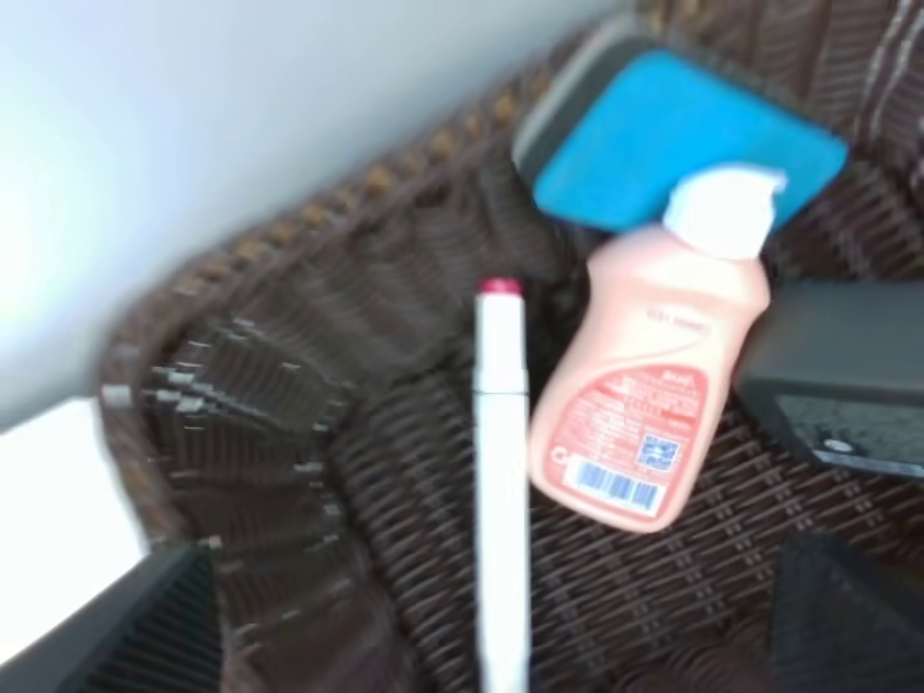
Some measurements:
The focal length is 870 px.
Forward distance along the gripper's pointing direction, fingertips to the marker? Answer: 14.5 centimetres.
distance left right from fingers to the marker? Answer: Right: 0.8 centimetres.
